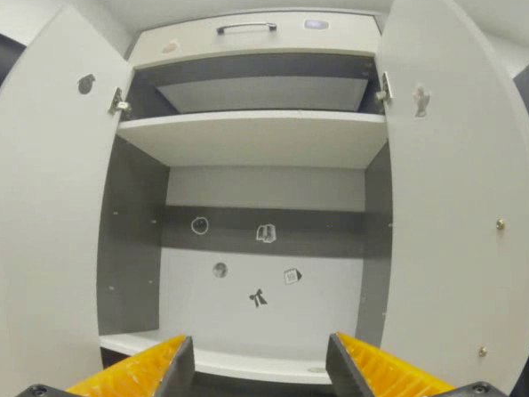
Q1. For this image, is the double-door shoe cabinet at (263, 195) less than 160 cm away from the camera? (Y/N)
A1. Y

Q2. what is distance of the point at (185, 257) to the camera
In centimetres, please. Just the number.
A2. 70.8

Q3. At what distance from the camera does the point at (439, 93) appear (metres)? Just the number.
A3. 0.222

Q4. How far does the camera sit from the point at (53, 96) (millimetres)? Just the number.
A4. 316

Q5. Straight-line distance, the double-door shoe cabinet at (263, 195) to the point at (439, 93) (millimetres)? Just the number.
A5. 527

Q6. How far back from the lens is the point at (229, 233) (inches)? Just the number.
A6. 27.7

